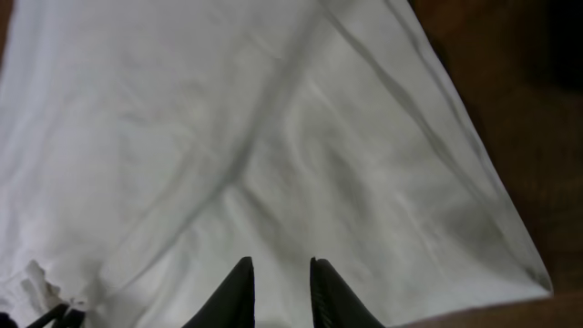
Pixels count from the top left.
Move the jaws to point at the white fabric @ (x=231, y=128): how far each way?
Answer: Left 3.2cm and up 2.0cm
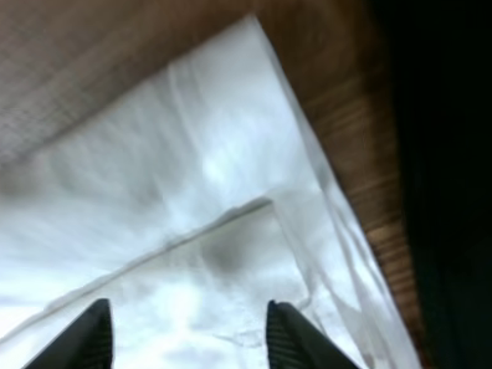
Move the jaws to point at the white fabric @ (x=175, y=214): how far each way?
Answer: Left 0.7cm and up 1.0cm
